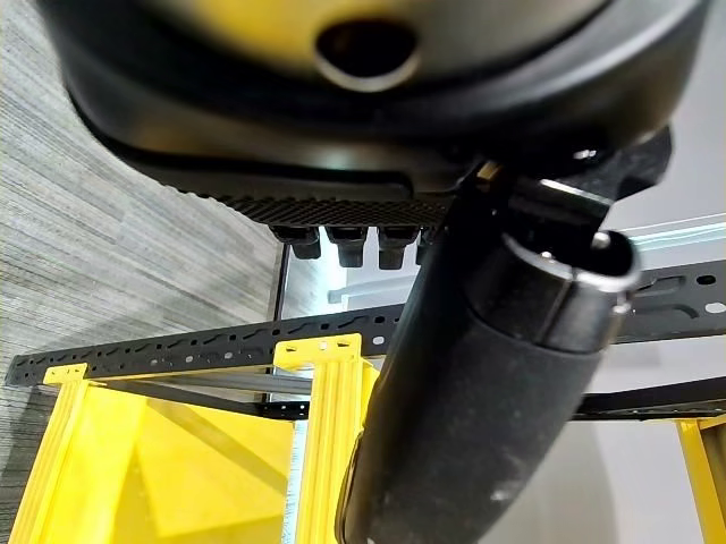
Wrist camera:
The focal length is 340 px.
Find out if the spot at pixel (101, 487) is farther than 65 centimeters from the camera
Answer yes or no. No.
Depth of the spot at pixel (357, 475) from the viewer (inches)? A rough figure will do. Roughly 4 inches from the viewpoint.
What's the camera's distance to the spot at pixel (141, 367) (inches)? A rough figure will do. It's about 17 inches away.
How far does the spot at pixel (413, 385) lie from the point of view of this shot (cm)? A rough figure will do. The depth is 8 centimeters.
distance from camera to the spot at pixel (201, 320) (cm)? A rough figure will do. Close to 86 centimeters.
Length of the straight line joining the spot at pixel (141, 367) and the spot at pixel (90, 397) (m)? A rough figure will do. Close to 0.10 meters.
